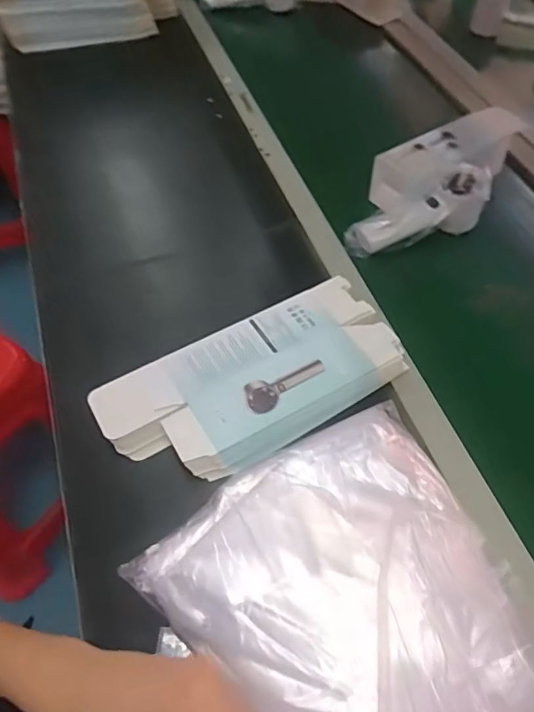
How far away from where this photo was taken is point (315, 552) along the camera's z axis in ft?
1.18

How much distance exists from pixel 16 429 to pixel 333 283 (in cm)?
58.9

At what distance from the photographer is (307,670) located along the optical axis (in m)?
0.32

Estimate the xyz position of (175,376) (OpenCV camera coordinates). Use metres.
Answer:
(-0.080, 0.022, 0.471)

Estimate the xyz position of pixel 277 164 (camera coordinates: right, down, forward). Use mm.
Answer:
(17, -250, 720)

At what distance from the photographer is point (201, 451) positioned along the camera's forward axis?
422 millimetres

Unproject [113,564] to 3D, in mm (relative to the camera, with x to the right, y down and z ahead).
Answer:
(-239, 334, 804)

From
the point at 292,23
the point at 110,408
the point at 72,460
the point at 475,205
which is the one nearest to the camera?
the point at 110,408

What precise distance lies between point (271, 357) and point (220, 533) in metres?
0.17

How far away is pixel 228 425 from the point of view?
1.430 ft

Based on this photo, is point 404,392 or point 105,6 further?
point 105,6

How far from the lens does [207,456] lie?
16.59 inches

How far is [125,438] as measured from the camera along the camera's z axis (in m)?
0.44

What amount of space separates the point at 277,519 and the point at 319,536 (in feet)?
0.11

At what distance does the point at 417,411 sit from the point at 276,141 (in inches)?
16.88

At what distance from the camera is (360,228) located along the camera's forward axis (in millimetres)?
579

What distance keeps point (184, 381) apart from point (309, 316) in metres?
0.14

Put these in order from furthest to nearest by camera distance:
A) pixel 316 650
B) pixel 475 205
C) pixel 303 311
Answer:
pixel 475 205, pixel 303 311, pixel 316 650

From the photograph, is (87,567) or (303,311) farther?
(87,567)

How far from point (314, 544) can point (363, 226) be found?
357mm

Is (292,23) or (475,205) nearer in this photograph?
(475,205)

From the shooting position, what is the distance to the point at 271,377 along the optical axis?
46.3 centimetres

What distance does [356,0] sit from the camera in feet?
3.11
